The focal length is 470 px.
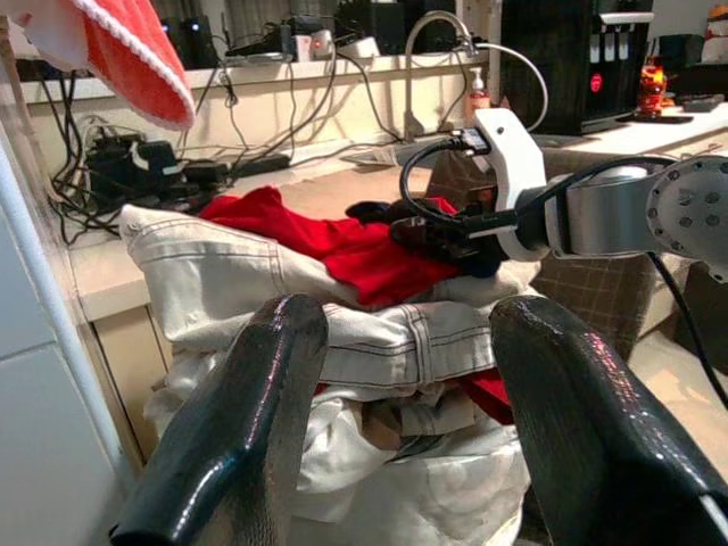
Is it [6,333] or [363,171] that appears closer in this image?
[6,333]

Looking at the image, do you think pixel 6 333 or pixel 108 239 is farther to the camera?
pixel 108 239

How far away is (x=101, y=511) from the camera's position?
1.180ft

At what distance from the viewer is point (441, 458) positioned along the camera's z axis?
385mm

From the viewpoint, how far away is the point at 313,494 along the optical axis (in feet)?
1.12

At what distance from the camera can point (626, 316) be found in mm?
513

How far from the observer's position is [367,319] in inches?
13.45

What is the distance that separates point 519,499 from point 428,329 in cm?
24.2

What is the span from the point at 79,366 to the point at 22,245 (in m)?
0.09

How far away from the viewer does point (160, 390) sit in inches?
14.36

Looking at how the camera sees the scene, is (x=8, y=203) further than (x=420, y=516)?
No

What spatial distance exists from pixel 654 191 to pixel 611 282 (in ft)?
0.95

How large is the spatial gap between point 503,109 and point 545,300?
303 millimetres

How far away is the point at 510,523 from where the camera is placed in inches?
18.22

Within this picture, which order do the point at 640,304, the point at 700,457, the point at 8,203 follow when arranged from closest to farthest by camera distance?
1. the point at 700,457
2. the point at 8,203
3. the point at 640,304

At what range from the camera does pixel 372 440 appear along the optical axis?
354 millimetres

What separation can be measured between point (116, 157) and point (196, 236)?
0.58 metres

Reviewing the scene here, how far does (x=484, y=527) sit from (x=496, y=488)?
0.04 metres

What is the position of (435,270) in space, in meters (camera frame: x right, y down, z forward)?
(0.054, -0.002, 0.372)

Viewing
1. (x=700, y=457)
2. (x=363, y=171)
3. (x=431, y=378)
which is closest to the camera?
(x=700, y=457)

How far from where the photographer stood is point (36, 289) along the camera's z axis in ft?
0.94

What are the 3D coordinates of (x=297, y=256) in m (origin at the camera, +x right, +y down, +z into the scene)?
(-0.057, -0.013, 0.371)

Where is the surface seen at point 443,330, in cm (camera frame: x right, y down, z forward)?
(5.8, 4.5, 36.1)
